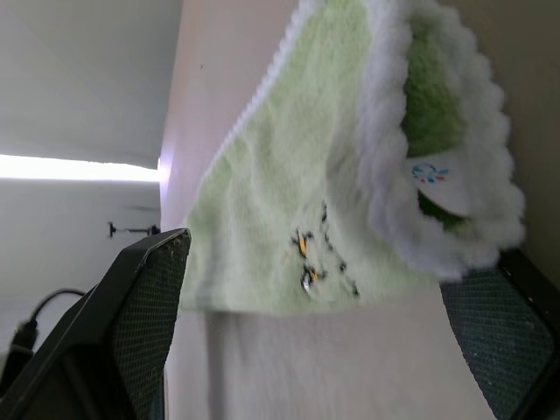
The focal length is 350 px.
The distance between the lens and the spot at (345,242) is 3.1 inches.
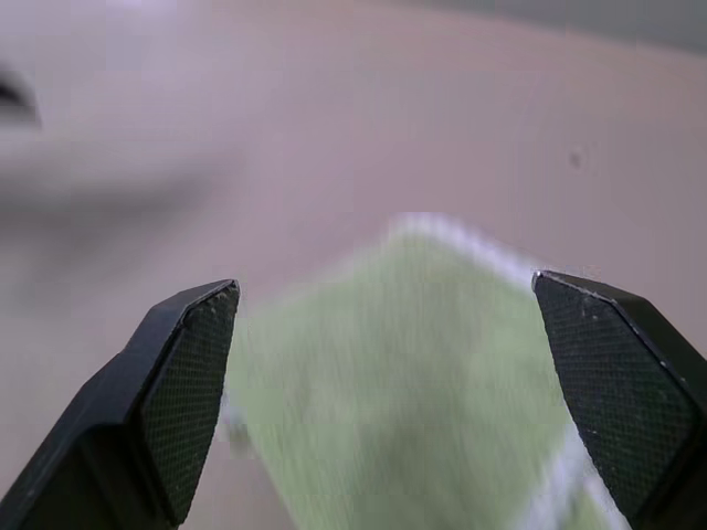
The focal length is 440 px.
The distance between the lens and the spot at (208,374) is 3.2 inches.
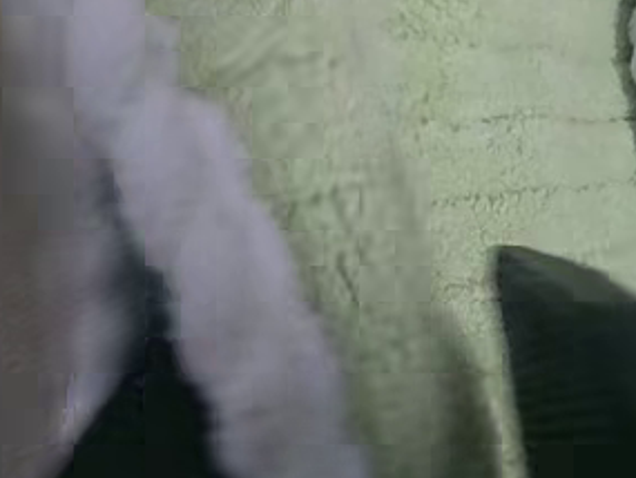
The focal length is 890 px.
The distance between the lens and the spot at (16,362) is 3.5 inches.
